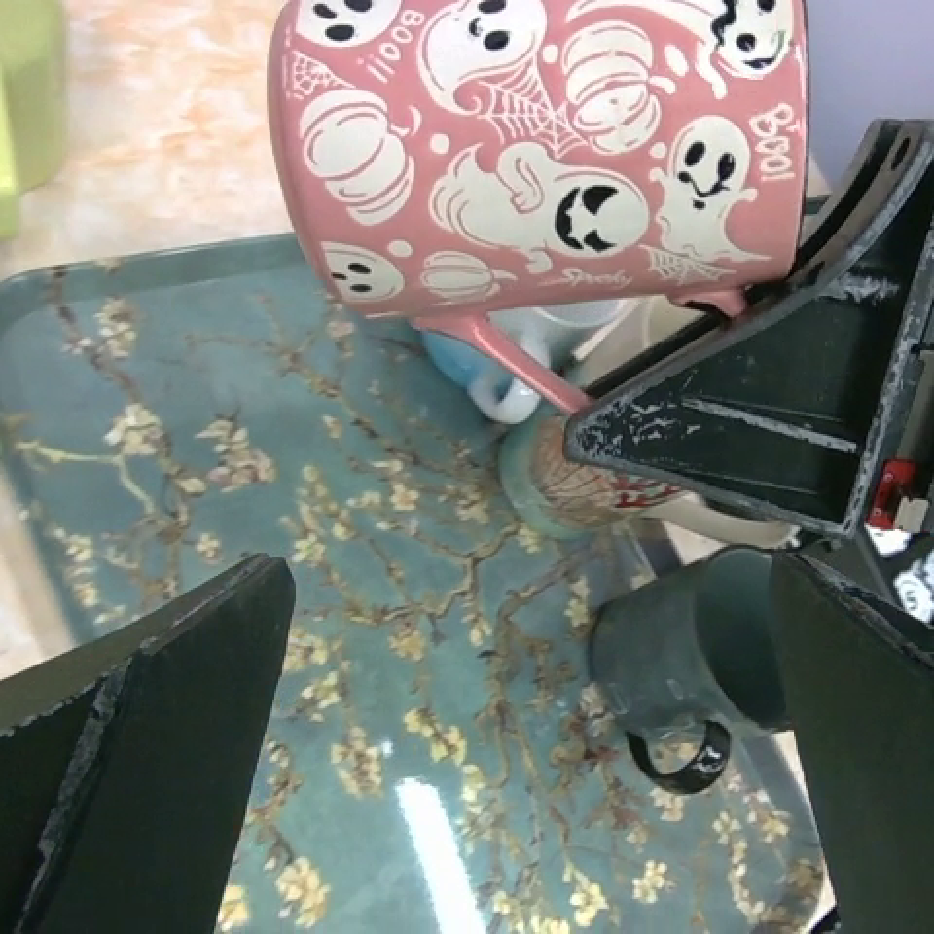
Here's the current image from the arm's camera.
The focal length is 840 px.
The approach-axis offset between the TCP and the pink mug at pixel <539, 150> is 8.6 centimetres.
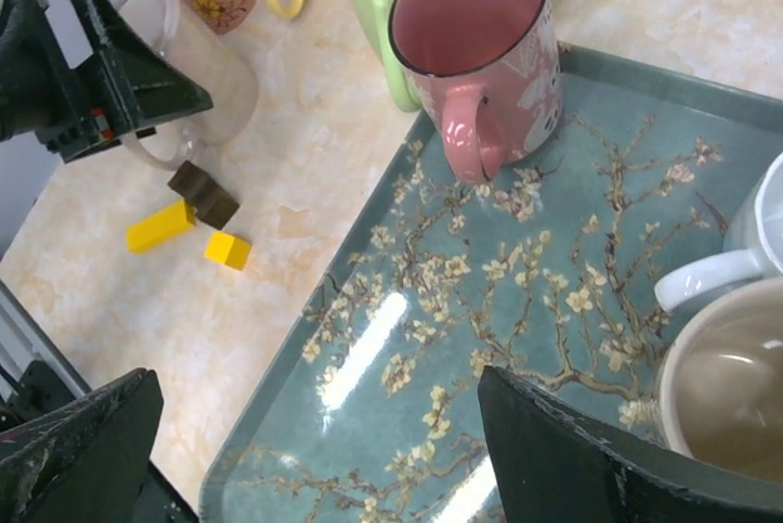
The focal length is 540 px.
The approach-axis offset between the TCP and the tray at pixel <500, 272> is 17.5 centimetres.
